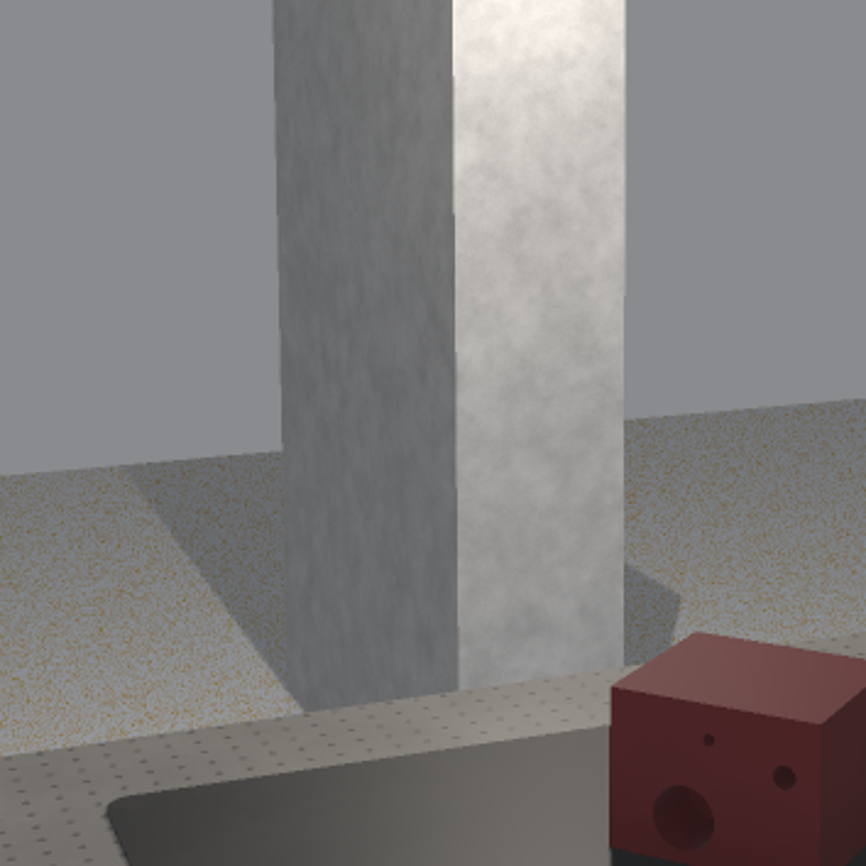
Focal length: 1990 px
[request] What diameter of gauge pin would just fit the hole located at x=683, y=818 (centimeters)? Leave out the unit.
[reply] 2.5
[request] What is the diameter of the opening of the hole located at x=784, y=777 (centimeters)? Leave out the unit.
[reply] 0.9
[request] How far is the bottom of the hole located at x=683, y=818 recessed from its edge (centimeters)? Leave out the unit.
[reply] 3.0
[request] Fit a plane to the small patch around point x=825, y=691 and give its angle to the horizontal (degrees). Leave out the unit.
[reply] 0
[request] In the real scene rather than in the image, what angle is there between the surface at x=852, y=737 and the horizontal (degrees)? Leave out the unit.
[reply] 90
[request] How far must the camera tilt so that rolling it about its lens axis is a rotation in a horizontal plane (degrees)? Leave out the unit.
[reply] 78
